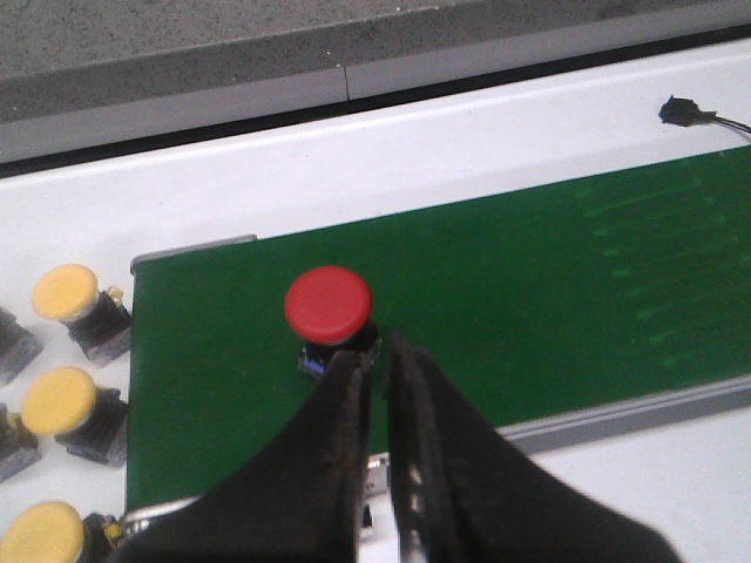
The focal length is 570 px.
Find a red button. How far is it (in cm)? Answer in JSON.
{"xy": [330, 299], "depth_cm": 27.5}
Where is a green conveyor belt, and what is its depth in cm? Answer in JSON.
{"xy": [577, 293], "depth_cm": 33.1}
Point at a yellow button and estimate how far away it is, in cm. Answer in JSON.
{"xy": [66, 290], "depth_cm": 34.7}
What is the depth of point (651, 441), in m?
0.351
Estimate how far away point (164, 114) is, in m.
0.486
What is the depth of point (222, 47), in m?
0.436
